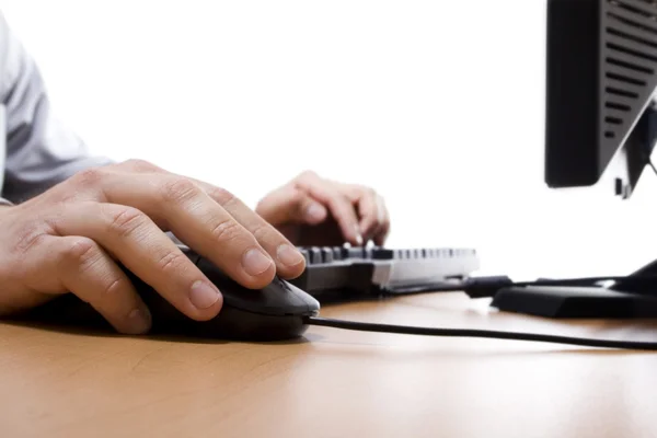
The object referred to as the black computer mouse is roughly 138 millimetres long.
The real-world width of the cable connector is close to 13 millimetres.
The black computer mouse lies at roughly 515 millimetres from the camera.
